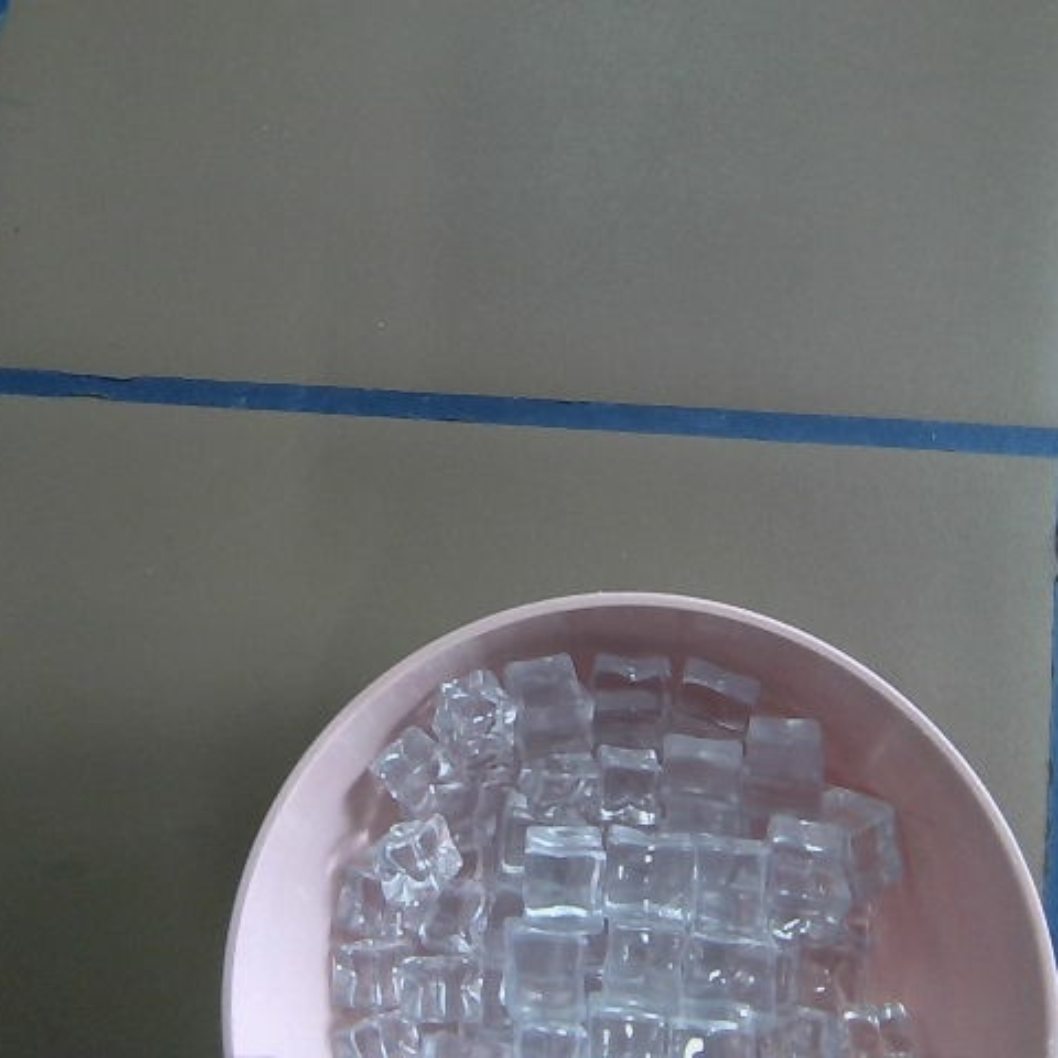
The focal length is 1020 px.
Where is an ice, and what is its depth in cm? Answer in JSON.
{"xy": [651, 865], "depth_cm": 29.1}
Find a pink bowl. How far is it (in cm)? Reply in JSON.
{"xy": [964, 957], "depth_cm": 27.2}
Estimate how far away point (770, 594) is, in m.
0.35
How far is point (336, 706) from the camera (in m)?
0.36
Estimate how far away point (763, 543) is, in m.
0.35
